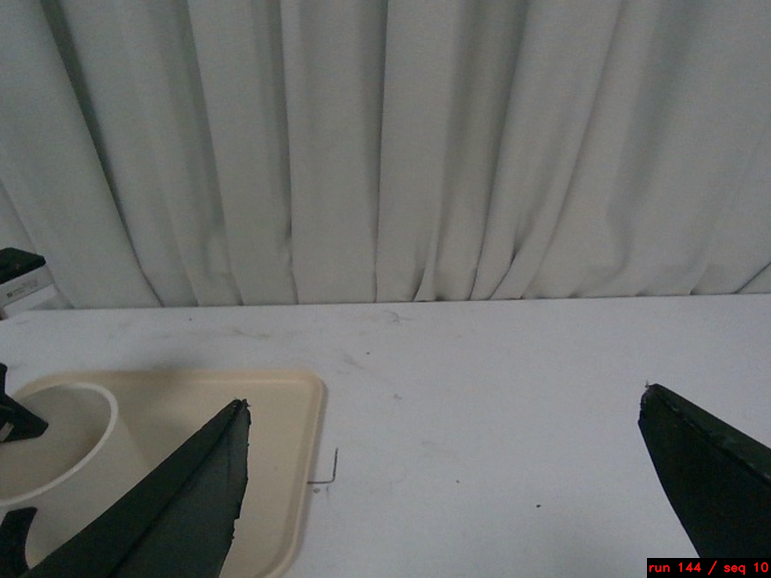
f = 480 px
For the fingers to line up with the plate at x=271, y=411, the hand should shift 12.1 centimetres to the left.
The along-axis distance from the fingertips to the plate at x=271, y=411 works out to 27.0 centimetres.
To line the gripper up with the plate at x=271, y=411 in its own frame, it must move 26.2 centimetres down.
